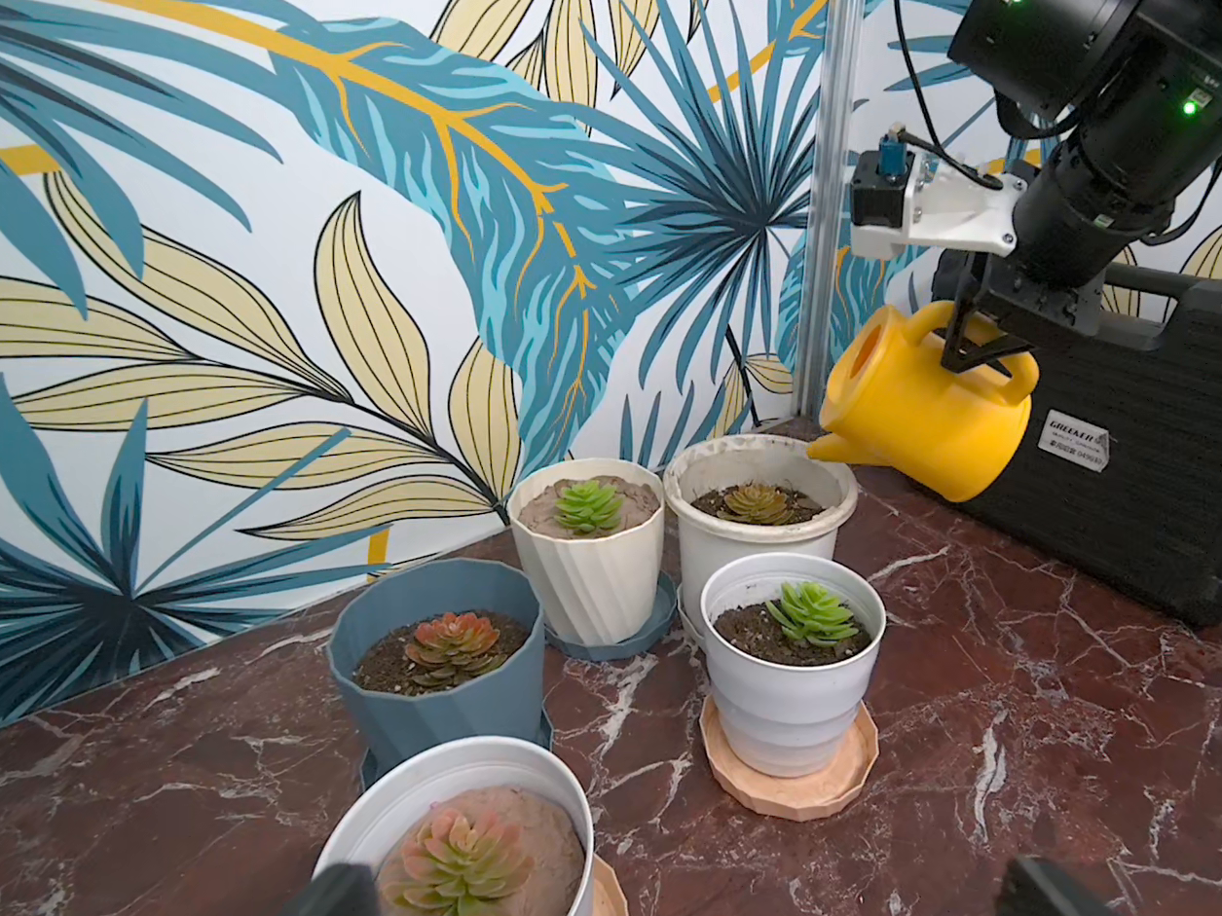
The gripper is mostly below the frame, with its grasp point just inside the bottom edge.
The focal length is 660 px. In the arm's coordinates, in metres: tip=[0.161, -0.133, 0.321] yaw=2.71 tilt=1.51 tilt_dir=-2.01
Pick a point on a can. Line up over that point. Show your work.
Can: at (926, 408)
Going straight down, the gripper lands: below the picture
Offset right in the picture ≈ 0.170 m
Offset up in the picture ≈ 0.370 m
Picture right, in the arm's axes = (cos(yaw), sin(yaw)) = (cos(2.71), sin(2.71)) = (-0.908, 0.418)
Picture up, in the arm's axes = (-sin(yaw), cos(yaw)) = (-0.418, -0.908)
Move = offset right × picture right + offset up × picture up = 0.170 × (-0.908, 0.418) + 0.370 × (-0.418, -0.908) = (-0.309, -0.265) m
Goal = tip + move = (0.161, -0.133) + (-0.309, -0.265) = (-0.148, -0.398) m
Distance to move = √((-0.309)² + (-0.265)²) = 0.407 m
Already lined up (within 0.02 m)? 0.407 ≥ 0.02, so no
